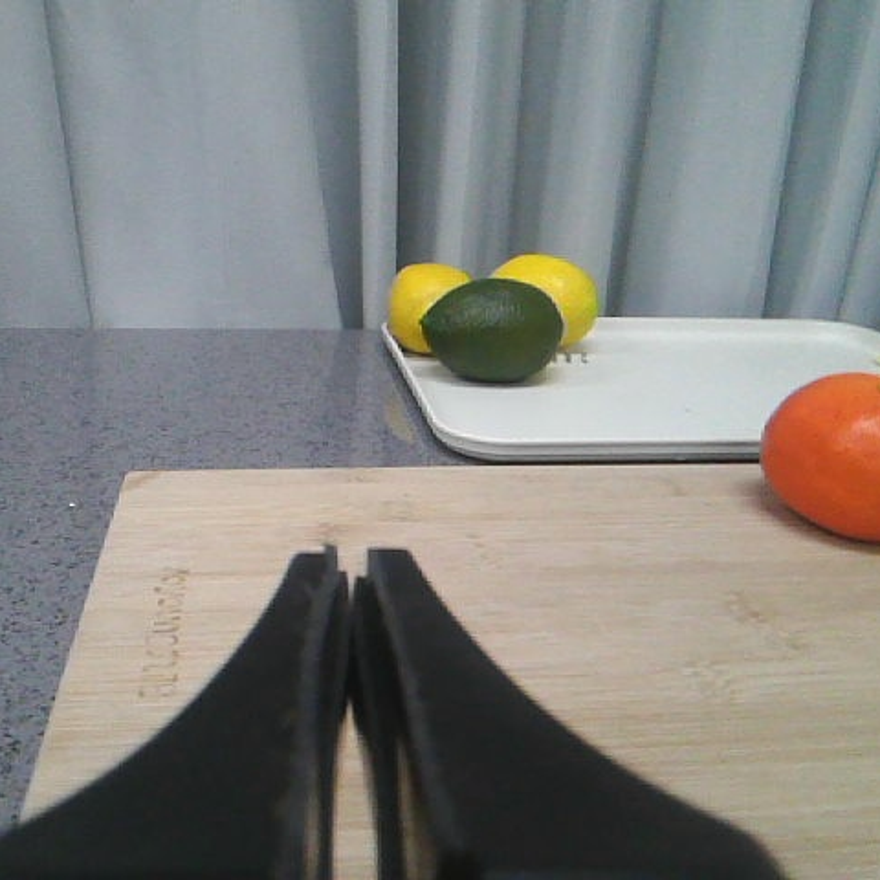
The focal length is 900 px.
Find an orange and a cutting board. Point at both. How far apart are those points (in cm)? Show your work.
Orange: pixel (847, 444), depth ≈ 33.5 cm
Cutting board: pixel (741, 651), depth ≈ 27.3 cm
Gap in the image plane ≈ 8.9 cm
Depth gap = 33.5 − 27.3 = 6.2 cm
Total distance = √(gap in the image plane² + depth gap²) = √(8.9² + 6.2²) = 10.8 cm
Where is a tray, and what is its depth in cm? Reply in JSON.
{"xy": [651, 389], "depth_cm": 56.6}
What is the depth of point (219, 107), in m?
0.636
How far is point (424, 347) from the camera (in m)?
0.609
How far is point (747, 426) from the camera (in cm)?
50.4
